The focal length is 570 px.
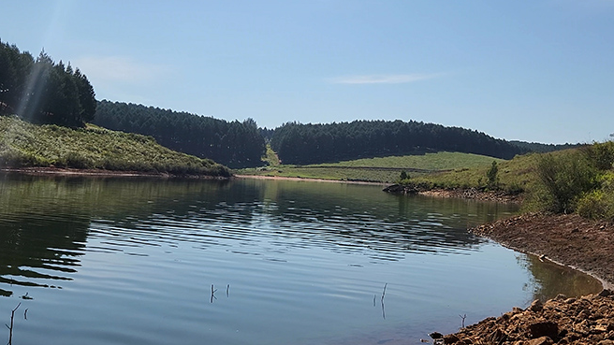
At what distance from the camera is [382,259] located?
26.8 metres

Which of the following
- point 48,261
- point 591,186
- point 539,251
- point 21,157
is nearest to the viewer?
point 48,261

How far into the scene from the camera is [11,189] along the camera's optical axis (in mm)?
50113

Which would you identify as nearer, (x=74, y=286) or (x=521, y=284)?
(x=74, y=286)

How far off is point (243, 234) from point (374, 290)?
49.9 ft

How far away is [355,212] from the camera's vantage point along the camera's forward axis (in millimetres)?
55328

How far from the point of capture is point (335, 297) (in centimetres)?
1805

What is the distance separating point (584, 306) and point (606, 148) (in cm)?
3968

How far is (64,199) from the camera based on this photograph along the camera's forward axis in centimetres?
4542

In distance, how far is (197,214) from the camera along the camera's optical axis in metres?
43.5

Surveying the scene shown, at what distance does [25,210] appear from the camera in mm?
35459

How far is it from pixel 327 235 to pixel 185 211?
14509mm

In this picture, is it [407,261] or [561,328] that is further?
[407,261]

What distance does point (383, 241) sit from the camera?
33793mm

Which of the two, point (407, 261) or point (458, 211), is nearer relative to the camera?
point (407, 261)

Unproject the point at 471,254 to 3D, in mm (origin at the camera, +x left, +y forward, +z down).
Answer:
(-8701, 29904, 4363)

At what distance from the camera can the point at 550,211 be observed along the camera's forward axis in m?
44.2

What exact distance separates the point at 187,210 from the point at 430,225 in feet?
63.7

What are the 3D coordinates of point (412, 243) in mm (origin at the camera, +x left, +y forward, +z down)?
(-6209, 33369, 4192)

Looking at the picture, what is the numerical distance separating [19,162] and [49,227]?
182 feet

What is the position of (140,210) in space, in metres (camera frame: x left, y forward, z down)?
(12.39, 42.89, 2.87)

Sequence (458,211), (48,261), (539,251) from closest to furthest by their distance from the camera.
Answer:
(48,261) → (539,251) → (458,211)

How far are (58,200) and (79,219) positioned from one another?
1124cm
